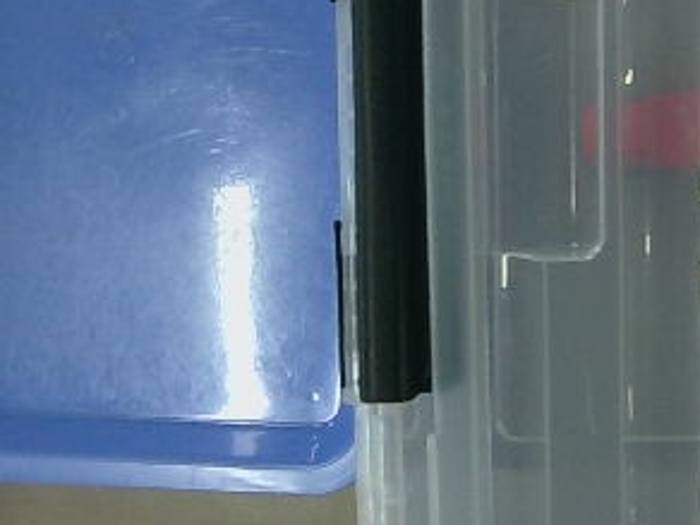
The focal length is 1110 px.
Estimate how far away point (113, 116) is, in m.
0.505
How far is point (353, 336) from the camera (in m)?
0.341
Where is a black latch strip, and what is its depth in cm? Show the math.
Pixel: (394, 348)
Edges: (356, 105), (423, 104)
Size in the image = sqrt((423 - 356)^2 + (105 - 104)^2) = 67 px
Actual size ≈ 2.0 cm
Depth = focal length * actual size / size in the image = 1110 * 2.0 / 67 = 33.1 cm
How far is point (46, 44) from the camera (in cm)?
50.3
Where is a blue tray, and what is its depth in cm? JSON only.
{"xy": [68, 53], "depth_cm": 50.3}
